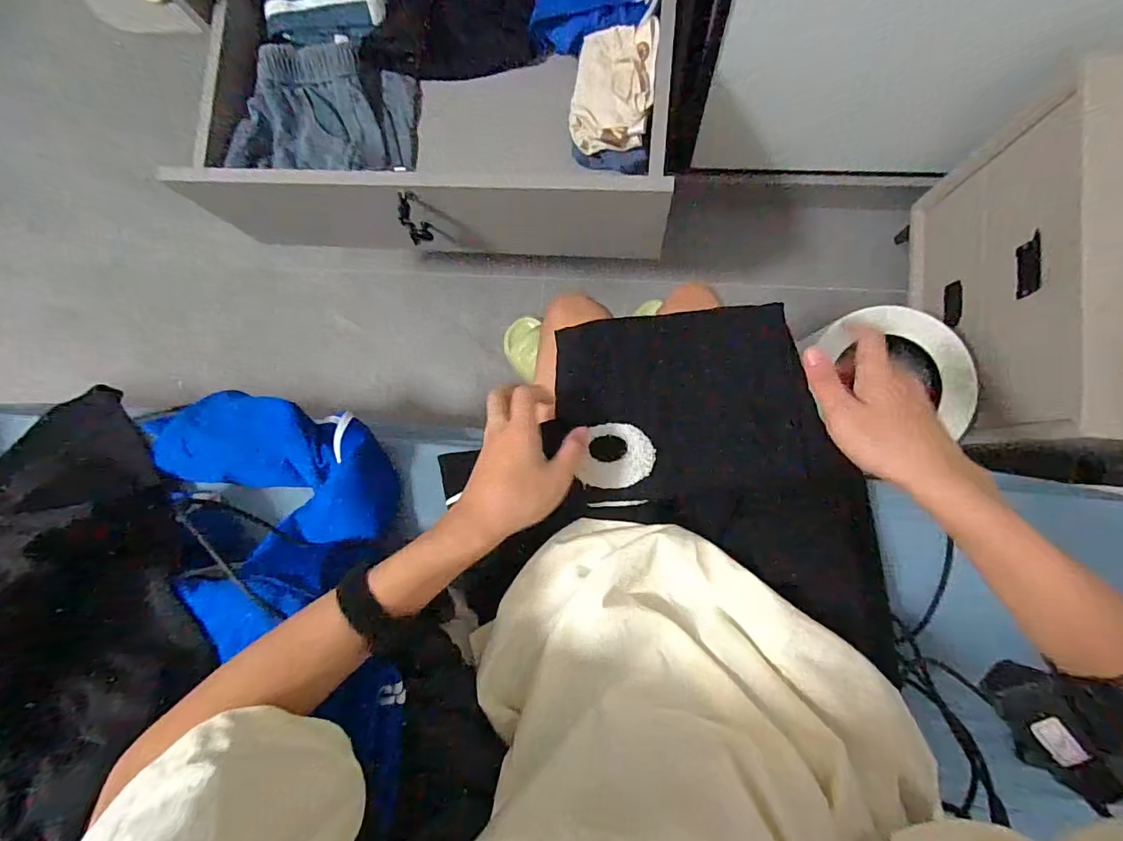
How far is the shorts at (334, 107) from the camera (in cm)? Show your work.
Opposite edges: (229, 141), (418, 143)
Real span ≈ 28.6 cm
Span in the image = √((418 − 229)² + (143 − 141)²) = 189 px
Focal length ≈ 500 px
Depth = focal length × real span / span in the image = 500 × 28.6 / 189 = 75.7 cm
